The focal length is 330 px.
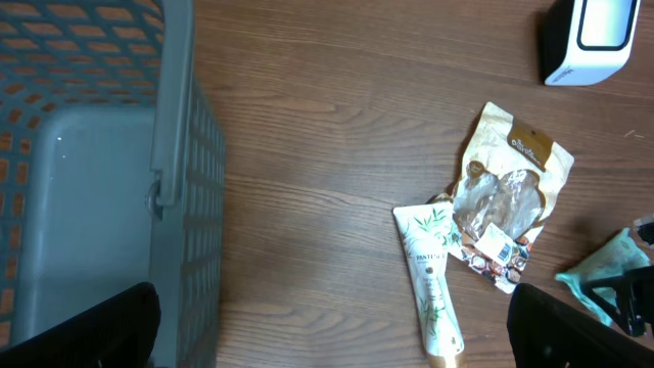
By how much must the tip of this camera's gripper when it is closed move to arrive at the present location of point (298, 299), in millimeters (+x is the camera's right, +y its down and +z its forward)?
(-38, 120, 350)

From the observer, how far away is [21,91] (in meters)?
0.368

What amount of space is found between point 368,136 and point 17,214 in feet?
1.485

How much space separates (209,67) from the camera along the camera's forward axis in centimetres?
46.6

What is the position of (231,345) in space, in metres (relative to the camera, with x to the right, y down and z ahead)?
(-0.127, 0.211, 0.434)

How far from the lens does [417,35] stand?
491mm

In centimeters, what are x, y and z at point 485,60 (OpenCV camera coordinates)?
(23.6, -18.5, 49.4)

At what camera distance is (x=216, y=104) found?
46.2cm

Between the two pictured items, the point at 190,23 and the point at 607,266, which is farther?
the point at 607,266

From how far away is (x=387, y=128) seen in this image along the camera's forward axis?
1.556ft

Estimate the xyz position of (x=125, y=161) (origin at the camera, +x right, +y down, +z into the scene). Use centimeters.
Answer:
(-27.2, -3.1, 44.1)

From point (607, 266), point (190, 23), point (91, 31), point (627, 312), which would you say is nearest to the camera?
point (190, 23)

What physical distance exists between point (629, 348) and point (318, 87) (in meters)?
0.451

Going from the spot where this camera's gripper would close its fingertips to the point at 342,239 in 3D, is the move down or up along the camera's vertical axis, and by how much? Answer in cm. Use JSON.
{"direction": "down", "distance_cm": 4.2}

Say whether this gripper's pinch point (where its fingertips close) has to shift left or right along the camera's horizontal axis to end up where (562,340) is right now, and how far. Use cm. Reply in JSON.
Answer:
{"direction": "right", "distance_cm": 5.0}

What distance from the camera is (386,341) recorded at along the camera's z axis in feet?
1.464

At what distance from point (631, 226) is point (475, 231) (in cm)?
25.5

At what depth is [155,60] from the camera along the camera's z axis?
32.6cm

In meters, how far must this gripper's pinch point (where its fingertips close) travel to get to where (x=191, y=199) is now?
0.196

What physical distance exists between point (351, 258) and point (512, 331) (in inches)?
14.70

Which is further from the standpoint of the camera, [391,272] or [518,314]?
[391,272]

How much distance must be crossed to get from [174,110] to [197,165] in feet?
0.344

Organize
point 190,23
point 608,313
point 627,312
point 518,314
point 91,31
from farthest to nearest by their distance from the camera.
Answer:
point 608,313 > point 627,312 > point 91,31 > point 190,23 > point 518,314

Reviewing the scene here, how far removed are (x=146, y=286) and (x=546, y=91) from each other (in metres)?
0.579

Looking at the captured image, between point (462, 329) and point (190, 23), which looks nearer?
point (190, 23)

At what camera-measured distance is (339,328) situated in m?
0.444

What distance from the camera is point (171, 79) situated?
0.179 metres
